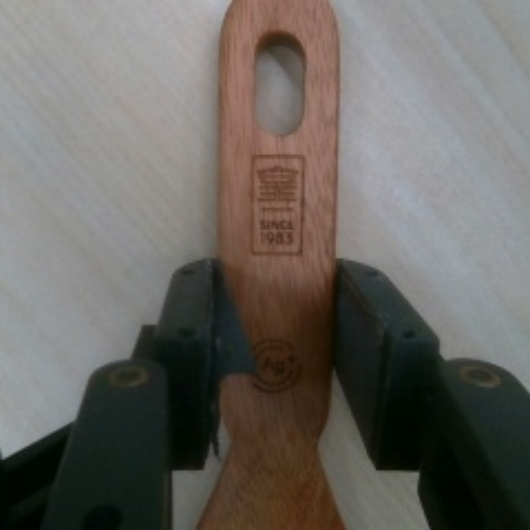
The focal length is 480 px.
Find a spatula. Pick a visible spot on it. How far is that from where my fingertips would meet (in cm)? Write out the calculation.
Where the fingertips would meet: pixel (266, 292), depth ≈ 11.2 cm
Spatula: pixel (277, 133), depth ≈ 9.3 cm
Ahead = object depth - fingertip depth = 9.3 - 11.2 = -1.9 cm
Right of the fingertips ≈ 0.0 cm
Down from the fingertips ≈ -3.2 cm
Straight-line distance = √(ahead² + right² + down²) = √((-1.9)² + 0.0² + (-3.2)²) = 3.7 cm
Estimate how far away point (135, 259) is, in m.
0.115
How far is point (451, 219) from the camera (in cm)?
11.3
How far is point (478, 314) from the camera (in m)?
0.116
